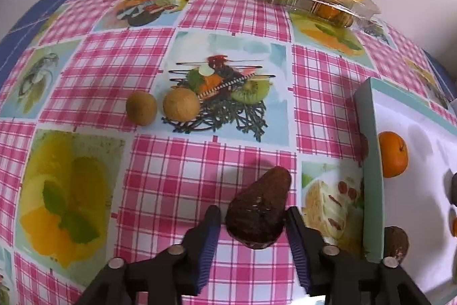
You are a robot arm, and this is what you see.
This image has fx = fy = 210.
In the wrist camera image, does the tray seen at <370, 189> need to be moved right or left to be at the checked cloth seen at <194, 162>?
left
Horizontal position check: is the dark avocado seen at <259, 211> right or left of the tray seen at <370, 189> in the image?
left
The checked cloth seen at <194, 162> doesn't move. Which direction in the frame, up or down, does the dark avocado seen at <259, 211> have to travel to reach it?
up
Quick one: the dark avocado seen at <259, 211> narrower than 0.73 in? (Y/N)
N
